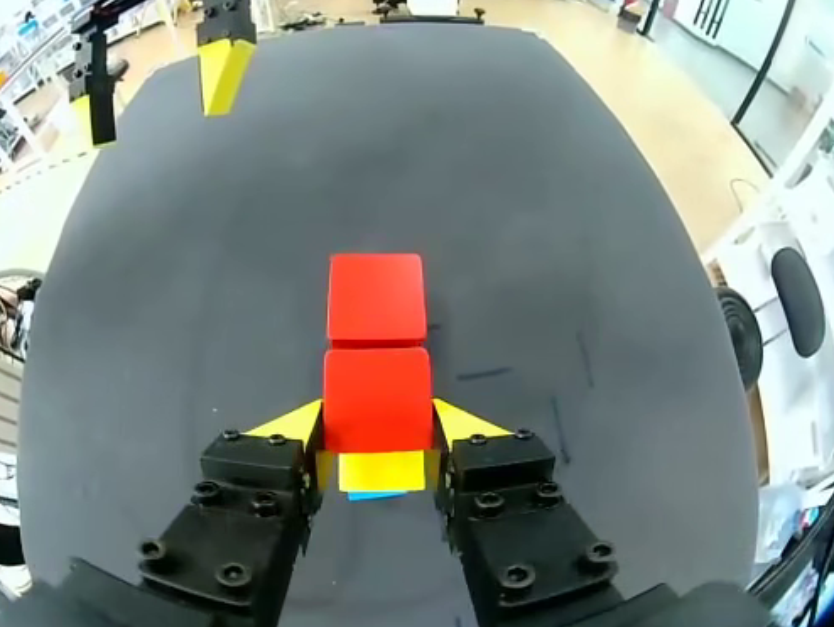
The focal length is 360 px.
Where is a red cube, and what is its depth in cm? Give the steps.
Position in the image: (377, 389)
Edges: (323, 400), (431, 400)
Span in the image = 431 - 323 = 108 px
Real span ≈ 2.9 cm
Distance = focal length * real span / span in the image = 360 * 2.9 / 108 = 9.7 cm
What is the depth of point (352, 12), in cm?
232.1
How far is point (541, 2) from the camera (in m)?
2.678
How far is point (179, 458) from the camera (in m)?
0.182
